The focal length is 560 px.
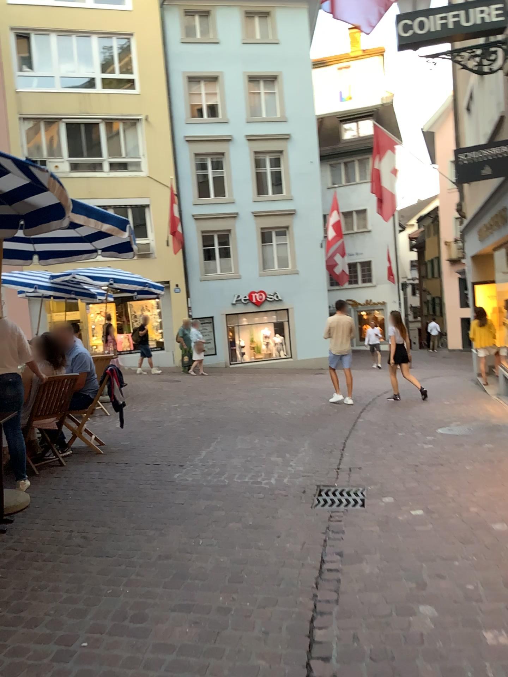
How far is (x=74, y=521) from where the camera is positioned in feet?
12.3

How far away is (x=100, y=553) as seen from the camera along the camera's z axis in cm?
324

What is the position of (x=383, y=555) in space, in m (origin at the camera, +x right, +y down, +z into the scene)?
(0.71, 1.22, 3.07)

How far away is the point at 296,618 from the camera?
8.24ft

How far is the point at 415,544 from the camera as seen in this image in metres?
3.17

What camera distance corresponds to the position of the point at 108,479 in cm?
473

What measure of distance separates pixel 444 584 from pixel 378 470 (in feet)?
6.58

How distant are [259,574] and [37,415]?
2.78 m

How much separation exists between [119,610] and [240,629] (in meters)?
0.59

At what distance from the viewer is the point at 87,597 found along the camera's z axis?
2.74m

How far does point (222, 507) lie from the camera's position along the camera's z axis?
13.0 feet

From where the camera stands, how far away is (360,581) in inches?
110

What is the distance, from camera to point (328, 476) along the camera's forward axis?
4.66m

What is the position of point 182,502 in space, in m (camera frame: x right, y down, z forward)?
(-0.51, 1.24, 4.08)

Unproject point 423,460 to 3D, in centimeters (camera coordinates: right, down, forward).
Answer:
(146, 110, 483)
